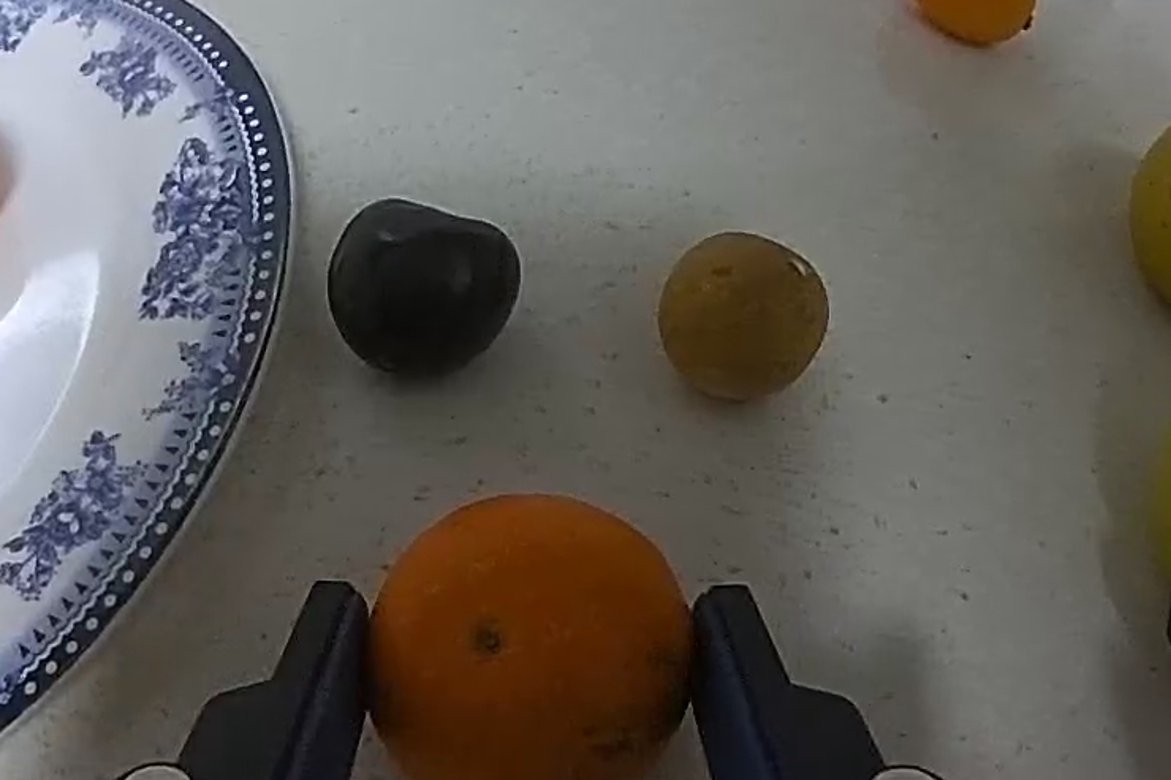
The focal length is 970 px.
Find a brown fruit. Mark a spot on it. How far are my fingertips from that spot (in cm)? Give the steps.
Where the fingertips would meet: at (525, 614), depth ≈ 13.1 cm
Brown fruit: at (742, 318), depth ≈ 15.0 cm
Forward = object depth − fingertip depth = 15.0 − 13.1 = 1.9 cm
Right of the fingertips ≈ 3.4 cm
Down from the fingertips ≈ -4.1 cm
Distance = √(forward² + right² + down²) = √(1.9² + 3.4² + (-4.1)²) = 5.7 cm
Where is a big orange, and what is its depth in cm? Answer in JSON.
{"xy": [526, 714], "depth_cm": 10.1}
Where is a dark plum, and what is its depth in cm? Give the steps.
Pixel: (426, 290)
Edge pixels: (328, 267), (508, 318)
Size in the image = √((508 − 328)² + (318 − 267)²) = 187 px
Real size ≈ 3.0 cm
Distance from the camera = focal length × real size / size in the image = 970 × 3.0 / 187 = 15.6 cm
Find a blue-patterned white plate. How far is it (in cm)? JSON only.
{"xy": [162, 492], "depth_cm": 13.6}
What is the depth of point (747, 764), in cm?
8.8
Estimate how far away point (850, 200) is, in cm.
19.6
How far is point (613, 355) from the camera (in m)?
0.170
